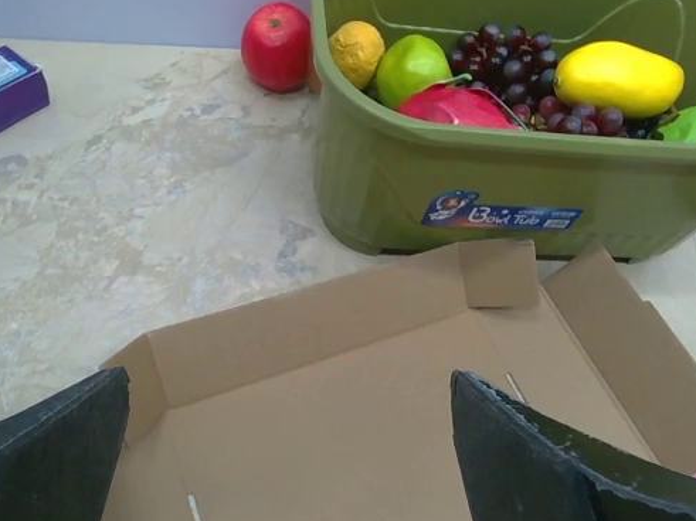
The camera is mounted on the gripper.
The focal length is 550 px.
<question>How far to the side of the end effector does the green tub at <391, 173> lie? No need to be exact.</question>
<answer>Right by 2 in</answer>
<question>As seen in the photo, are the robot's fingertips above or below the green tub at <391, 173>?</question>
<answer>Below</answer>
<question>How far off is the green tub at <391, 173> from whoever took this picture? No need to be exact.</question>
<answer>15 in</answer>
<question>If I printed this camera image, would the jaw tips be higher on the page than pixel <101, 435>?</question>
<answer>Yes</answer>
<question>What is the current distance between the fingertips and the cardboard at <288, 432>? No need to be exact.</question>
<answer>10 in</answer>
